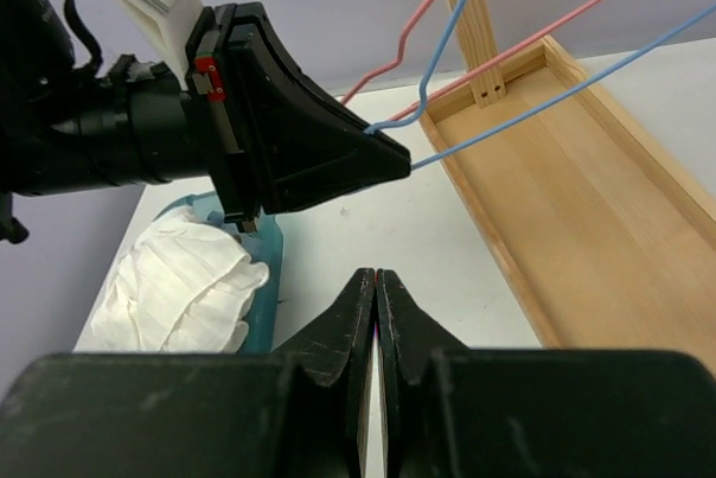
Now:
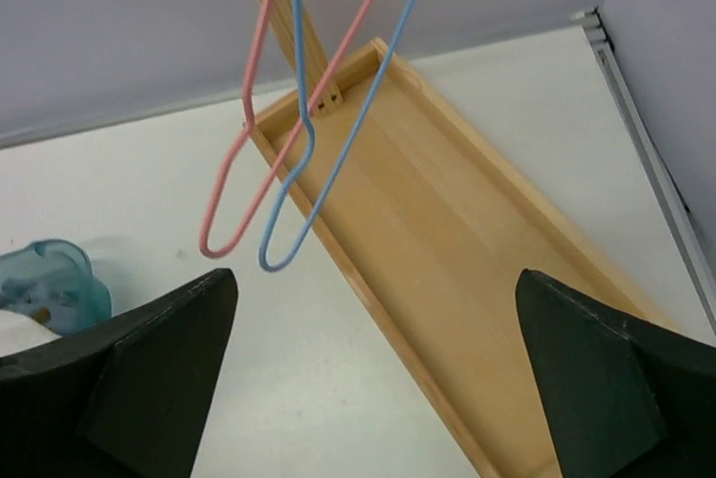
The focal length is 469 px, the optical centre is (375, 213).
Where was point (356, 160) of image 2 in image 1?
[511, 146]
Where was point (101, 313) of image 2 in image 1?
[275, 250]
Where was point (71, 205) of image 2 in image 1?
hidden
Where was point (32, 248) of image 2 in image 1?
hidden
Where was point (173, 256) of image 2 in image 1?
[338, 212]
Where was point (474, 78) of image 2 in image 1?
[644, 78]
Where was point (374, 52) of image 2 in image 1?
[541, 48]
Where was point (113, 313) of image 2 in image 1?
[284, 251]
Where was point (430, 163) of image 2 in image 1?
[586, 154]
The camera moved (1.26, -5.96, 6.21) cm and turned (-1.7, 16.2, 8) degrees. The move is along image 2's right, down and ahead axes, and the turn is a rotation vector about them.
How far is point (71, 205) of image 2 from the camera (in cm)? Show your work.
Match in image 1: hidden, so can't triangulate
Estimated depth ≈ 72.1 cm
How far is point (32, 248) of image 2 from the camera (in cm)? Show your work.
Match in image 1: hidden, so can't triangulate
Estimated depth ≈ 59.7 cm
